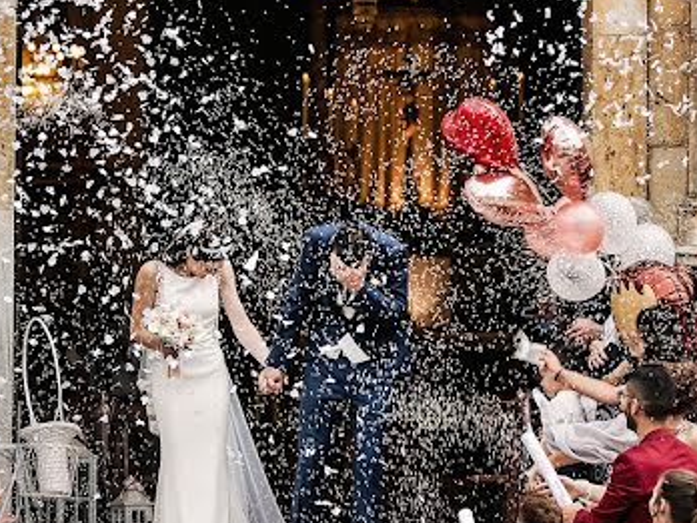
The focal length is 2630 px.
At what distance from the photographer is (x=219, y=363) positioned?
11755 mm

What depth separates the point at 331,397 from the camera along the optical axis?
37.0 feet

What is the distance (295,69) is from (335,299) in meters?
8.86

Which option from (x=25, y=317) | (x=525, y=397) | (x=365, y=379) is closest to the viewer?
(x=365, y=379)

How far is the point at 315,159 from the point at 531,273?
1873mm

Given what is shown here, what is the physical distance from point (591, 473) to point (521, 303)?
771cm

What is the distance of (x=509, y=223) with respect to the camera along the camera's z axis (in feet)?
38.9

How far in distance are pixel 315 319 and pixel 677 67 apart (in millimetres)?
3885

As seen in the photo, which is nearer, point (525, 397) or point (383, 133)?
point (525, 397)

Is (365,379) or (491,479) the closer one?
(365,379)

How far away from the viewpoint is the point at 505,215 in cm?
1183

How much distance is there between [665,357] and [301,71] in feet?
30.7

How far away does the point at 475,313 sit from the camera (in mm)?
18932

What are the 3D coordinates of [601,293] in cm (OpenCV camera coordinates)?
(114, 14, 1189)

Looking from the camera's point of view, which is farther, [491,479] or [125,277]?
[125,277]

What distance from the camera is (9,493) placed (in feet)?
40.8

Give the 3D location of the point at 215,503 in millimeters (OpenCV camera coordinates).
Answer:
(-596, 1085, 11732)

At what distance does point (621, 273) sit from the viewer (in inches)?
476

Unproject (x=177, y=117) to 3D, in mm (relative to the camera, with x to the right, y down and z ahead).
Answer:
(-1297, -1093, 19881)

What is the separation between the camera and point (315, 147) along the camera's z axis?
63.8 ft

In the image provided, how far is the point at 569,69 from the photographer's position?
16.7 metres

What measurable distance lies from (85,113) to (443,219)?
113 inches

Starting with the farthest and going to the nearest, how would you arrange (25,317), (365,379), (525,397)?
(25,317), (525,397), (365,379)
